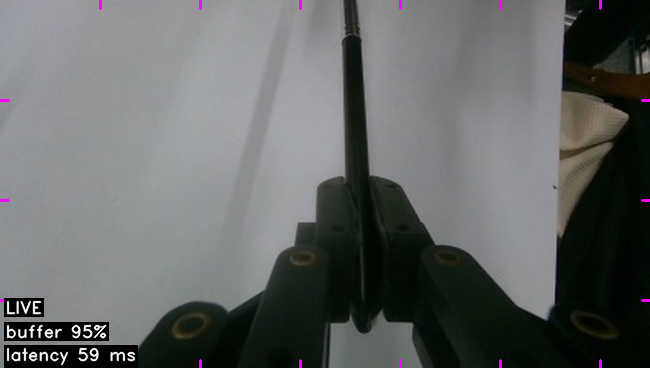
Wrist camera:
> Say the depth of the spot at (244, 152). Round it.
Approx. 17 cm.
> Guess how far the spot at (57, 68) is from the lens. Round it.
Approx. 17 cm.
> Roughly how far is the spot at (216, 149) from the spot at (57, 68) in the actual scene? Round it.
Approx. 9 cm.
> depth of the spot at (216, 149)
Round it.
Approx. 17 cm.
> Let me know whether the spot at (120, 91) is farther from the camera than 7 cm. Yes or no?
Yes.
